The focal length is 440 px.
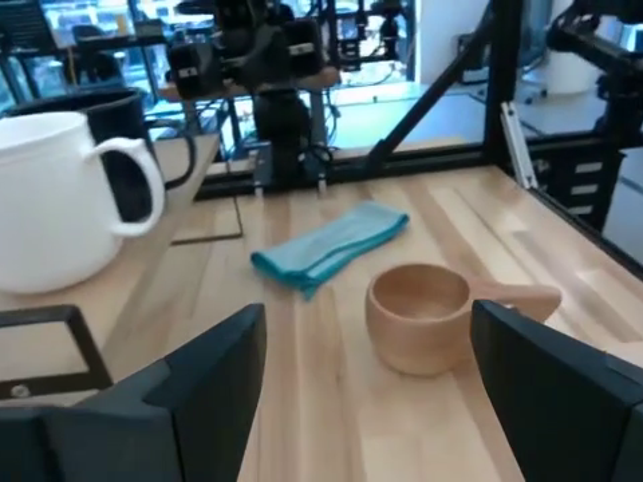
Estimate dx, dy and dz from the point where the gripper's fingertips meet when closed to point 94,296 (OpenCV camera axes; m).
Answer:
(-0.145, 0.013, 0.146)

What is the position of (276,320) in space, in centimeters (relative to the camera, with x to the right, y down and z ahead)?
(-4.7, 8.4, 45.5)

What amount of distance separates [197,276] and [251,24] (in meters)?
0.311

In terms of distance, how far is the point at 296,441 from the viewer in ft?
1.073

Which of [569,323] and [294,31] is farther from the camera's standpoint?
[294,31]

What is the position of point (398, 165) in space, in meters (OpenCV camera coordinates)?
(0.137, -0.134, 0.771)

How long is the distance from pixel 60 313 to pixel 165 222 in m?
0.156

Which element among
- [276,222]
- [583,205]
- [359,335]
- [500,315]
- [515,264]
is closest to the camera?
[500,315]

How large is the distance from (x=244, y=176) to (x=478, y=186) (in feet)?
1.330

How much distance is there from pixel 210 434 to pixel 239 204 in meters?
0.675

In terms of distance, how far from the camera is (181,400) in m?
0.061

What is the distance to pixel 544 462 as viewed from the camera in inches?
2.99

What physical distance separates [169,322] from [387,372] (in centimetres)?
24.2

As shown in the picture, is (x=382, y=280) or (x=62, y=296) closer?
(x=62, y=296)

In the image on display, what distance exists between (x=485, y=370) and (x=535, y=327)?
0.055ft

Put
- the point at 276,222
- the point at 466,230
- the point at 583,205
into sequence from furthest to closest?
the point at 583,205 → the point at 276,222 → the point at 466,230

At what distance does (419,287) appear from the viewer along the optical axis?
0.409 m

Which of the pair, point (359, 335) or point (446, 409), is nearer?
point (446, 409)

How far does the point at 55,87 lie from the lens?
13.070ft

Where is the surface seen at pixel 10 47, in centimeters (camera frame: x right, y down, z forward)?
(-262.3, -163.1, 365.9)

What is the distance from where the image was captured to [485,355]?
0.097 meters

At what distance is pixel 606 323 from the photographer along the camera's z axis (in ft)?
1.326

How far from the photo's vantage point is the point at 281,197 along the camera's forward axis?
735mm

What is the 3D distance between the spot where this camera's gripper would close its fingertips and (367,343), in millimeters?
316

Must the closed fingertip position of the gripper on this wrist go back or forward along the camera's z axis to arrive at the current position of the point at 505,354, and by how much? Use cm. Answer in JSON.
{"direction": "back", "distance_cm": 2.1}

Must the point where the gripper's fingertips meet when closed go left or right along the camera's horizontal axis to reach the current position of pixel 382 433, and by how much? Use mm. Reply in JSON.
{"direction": "right", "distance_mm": 35}

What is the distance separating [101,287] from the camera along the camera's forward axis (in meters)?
0.264
